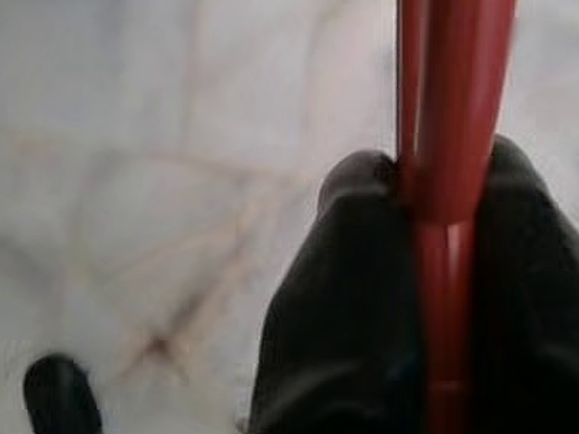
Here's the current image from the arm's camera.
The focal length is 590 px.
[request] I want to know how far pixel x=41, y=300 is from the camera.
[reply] Roughly 0.687 m
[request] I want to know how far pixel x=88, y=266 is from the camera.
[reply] Roughly 0.687 m
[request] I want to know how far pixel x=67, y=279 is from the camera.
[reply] Roughly 0.687 m
